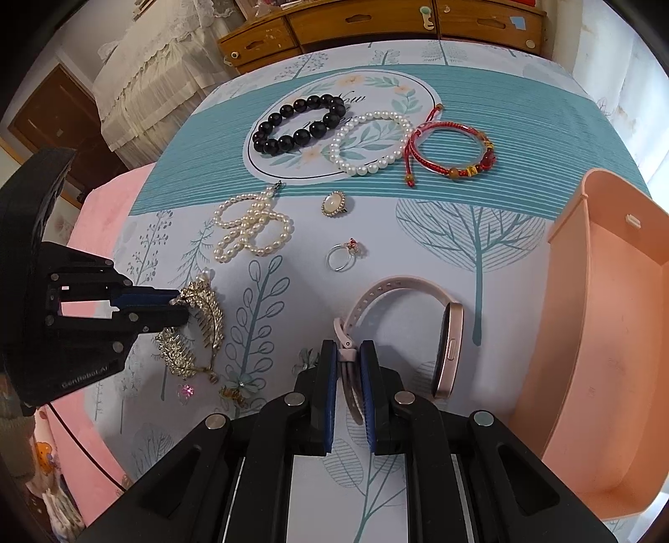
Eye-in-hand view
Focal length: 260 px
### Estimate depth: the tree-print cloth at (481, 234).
134 mm

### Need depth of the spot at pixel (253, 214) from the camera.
180 mm

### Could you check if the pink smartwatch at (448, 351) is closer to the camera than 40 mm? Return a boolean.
false

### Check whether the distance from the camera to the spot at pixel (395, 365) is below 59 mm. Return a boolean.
false

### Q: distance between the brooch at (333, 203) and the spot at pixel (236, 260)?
81 mm

